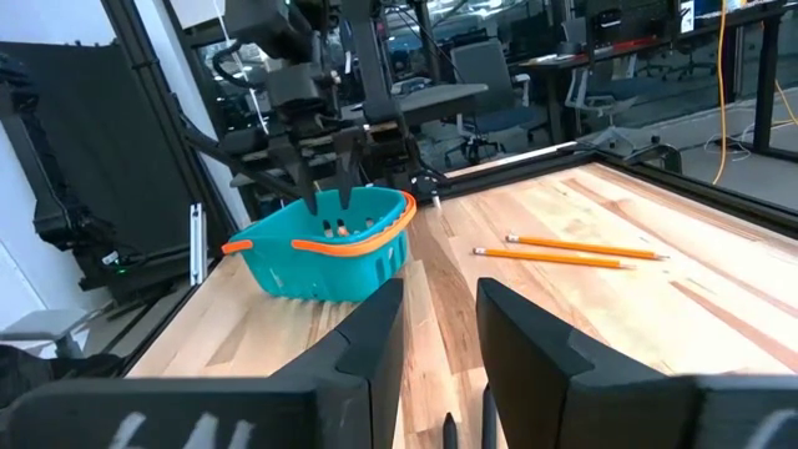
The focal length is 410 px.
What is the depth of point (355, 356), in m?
0.064
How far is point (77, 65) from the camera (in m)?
2.008
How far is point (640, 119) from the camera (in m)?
3.497
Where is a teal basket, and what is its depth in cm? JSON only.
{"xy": [326, 257], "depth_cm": 45.6}
